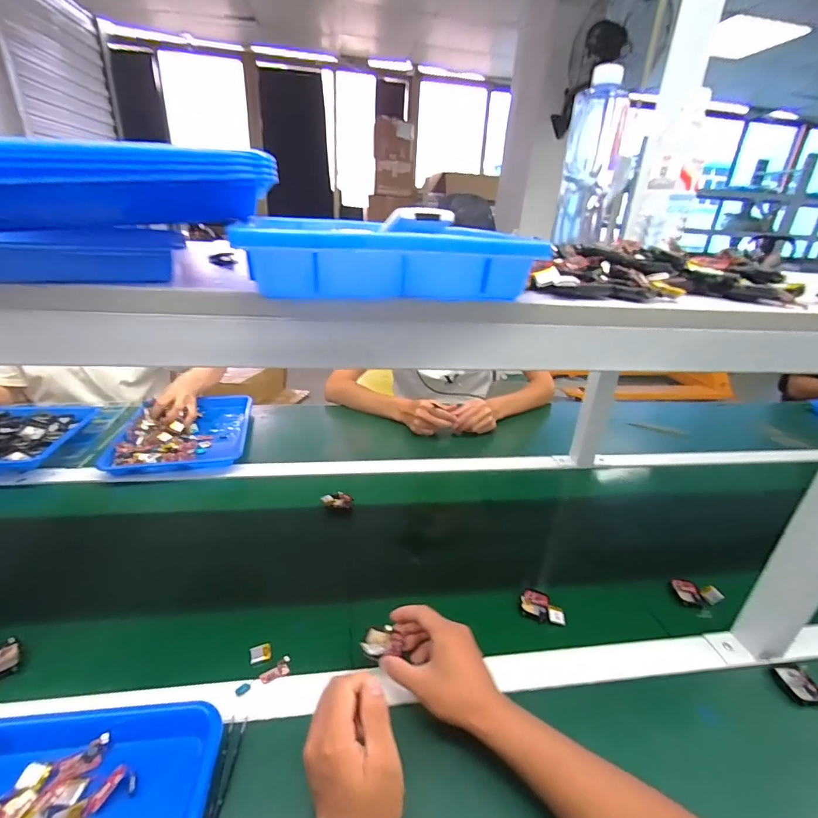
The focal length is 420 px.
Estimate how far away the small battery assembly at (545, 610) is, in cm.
58.0
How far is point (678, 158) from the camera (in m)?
0.59
